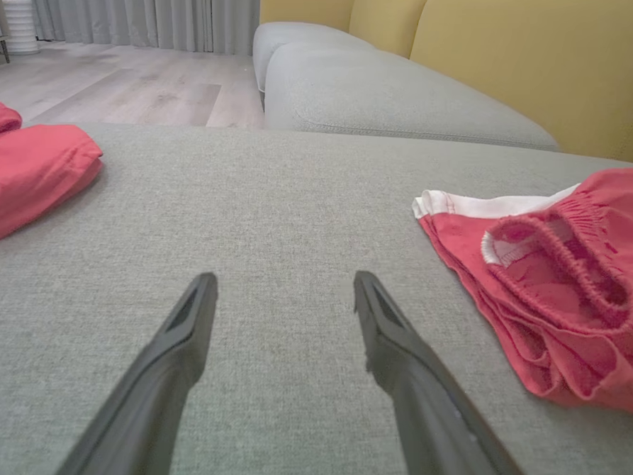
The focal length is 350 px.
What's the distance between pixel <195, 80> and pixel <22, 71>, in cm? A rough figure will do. Close to 106 centimetres.
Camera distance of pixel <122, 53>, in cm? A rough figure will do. Estimated at 280 centimetres.
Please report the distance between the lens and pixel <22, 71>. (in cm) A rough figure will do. About 198 centimetres from the camera.
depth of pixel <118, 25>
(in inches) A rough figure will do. 120 inches, roughly.
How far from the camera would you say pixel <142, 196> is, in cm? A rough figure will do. Depth: 24 centimetres.
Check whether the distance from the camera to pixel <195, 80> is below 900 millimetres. no
